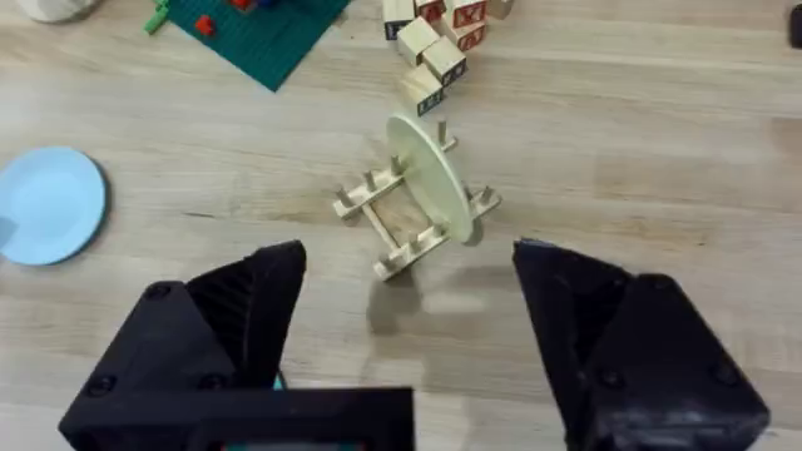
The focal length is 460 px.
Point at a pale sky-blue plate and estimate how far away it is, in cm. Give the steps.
Position in the image: (46, 204)
Opposite edges: (55, 147), (55, 263)
Apparent span = 263 − 147 = 116 px
True span ≈ 11.5 cm
Distance = focal length × true span ÷ apparent span = 460 × 11.5 ÷ 116 = 45.6 cm
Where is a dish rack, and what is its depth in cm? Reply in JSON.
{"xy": [404, 232], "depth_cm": 41.9}
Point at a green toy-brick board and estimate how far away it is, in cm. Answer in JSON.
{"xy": [251, 30], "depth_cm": 46.3}
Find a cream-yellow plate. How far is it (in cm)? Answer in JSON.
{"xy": [431, 176], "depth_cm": 34.7}
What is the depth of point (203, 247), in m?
0.42
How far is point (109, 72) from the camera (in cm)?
46.5
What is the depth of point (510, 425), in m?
0.38
